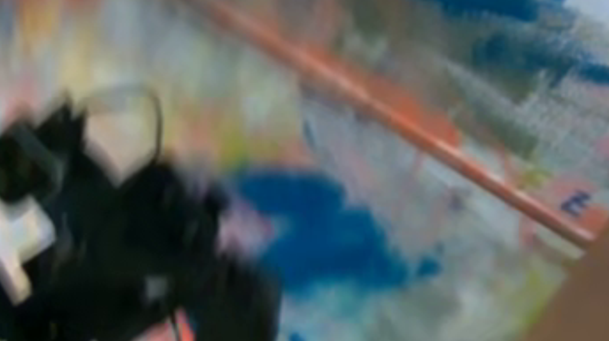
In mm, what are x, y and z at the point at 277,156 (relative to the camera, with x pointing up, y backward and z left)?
(29, -1226, 60)

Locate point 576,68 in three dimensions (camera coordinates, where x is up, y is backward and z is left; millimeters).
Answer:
(201, -1161, -531)

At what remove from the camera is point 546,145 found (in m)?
1.200

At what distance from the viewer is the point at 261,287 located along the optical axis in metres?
0.379

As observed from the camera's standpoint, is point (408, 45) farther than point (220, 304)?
Yes

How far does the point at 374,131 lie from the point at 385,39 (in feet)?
0.611

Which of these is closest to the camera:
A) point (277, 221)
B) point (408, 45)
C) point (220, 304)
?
point (220, 304)

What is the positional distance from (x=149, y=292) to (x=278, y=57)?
918mm

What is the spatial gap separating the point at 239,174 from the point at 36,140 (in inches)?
37.12

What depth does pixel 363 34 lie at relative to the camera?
1.161 metres

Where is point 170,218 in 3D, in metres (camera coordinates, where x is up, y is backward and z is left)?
(-0.024, -0.288, 0.068)

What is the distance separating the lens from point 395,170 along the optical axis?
122.6 cm

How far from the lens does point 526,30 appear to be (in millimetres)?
1148

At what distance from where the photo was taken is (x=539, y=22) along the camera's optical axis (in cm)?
114.3

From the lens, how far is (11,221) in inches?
50.09

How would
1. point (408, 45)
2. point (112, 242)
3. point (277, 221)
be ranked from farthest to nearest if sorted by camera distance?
point (277, 221) → point (408, 45) → point (112, 242)

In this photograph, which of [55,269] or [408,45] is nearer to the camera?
[55,269]

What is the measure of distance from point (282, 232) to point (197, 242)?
0.976m

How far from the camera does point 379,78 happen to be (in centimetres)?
118.2

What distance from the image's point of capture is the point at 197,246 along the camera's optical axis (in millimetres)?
291

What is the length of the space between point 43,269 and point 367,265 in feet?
3.337

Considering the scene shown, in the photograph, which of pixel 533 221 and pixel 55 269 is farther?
pixel 533 221

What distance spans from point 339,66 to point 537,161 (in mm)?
454
